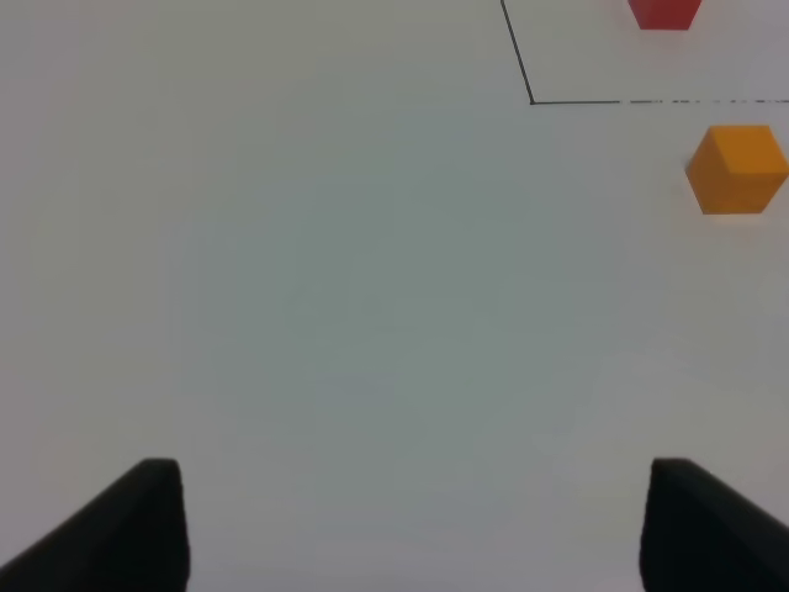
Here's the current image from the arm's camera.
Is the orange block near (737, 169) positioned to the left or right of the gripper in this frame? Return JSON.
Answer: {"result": "right"}
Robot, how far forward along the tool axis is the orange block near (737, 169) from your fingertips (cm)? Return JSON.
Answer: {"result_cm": 35.0}
